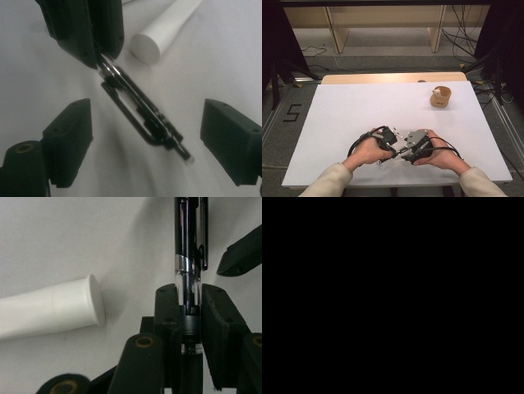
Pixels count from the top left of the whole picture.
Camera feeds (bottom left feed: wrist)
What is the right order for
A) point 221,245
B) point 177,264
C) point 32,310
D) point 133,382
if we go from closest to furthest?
point 133,382 → point 177,264 → point 32,310 → point 221,245

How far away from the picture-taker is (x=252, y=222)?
0.14m

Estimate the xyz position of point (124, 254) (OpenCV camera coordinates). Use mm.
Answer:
(-3, -25, 146)

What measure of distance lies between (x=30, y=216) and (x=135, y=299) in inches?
3.17

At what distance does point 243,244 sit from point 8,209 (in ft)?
0.45

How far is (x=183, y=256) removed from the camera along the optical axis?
88 mm

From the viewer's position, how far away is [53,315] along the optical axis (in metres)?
0.12

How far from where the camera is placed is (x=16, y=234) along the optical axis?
15.0 centimetres

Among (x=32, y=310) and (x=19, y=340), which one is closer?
(x=32, y=310)

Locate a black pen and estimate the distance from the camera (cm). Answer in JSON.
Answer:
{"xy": [189, 239], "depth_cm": 8.9}

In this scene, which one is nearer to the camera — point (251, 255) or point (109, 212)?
point (251, 255)

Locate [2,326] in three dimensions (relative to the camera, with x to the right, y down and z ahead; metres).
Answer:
(-0.060, 0.015, 0.124)

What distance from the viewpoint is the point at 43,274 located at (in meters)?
0.15

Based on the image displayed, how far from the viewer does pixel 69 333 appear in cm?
14.4

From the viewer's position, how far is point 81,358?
5.62 inches

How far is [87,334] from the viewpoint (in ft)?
0.47

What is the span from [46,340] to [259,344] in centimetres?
11.8

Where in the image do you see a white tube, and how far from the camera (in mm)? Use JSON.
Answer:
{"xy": [20, 315], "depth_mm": 123}
